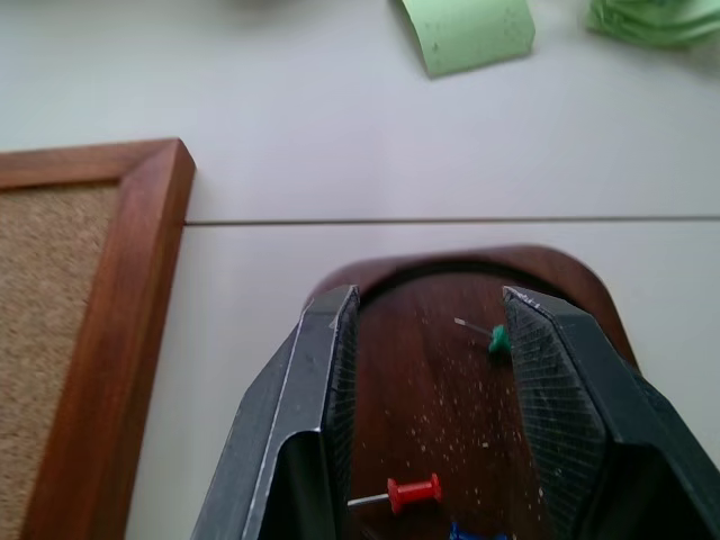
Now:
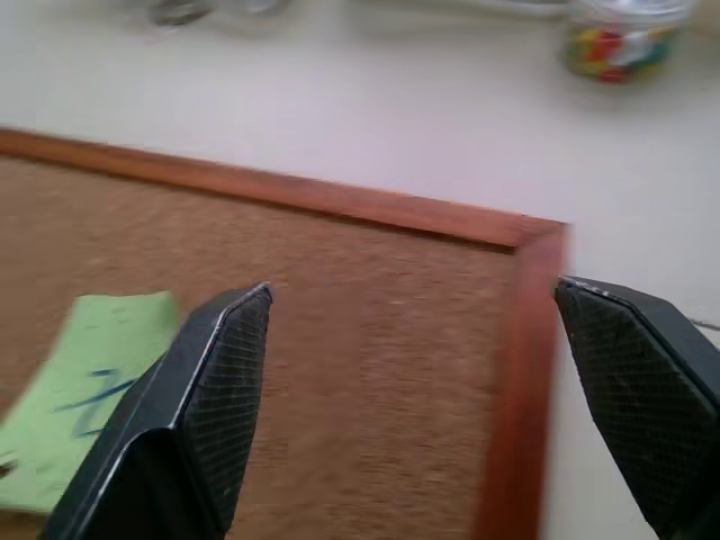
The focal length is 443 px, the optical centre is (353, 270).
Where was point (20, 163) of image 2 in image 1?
out of view
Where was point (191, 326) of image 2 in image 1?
on the gripper
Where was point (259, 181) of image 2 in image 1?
out of view
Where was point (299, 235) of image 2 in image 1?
out of view
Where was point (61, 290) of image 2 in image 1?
out of view
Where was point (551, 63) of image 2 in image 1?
out of view
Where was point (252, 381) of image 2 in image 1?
on the gripper
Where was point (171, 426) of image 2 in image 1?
on the gripper
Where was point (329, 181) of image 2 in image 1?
out of view
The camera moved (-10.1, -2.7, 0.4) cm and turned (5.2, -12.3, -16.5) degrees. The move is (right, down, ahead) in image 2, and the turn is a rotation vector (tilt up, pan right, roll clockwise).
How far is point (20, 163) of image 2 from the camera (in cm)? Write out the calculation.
In image 1: out of view, so can't triangulate
Depth by eye ≈ 23.2 cm
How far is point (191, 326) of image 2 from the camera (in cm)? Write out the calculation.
In image 1: it moves with the camera, so can't triangulate
Depth by eye ≈ 7.3 cm
